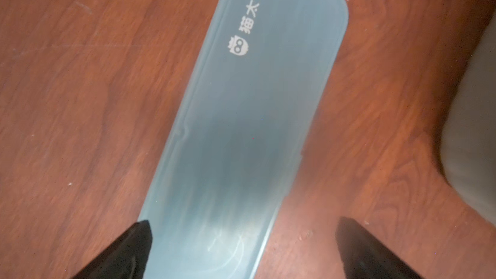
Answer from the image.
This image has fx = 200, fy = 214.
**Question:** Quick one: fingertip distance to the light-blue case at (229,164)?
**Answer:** roughly 1.4 in

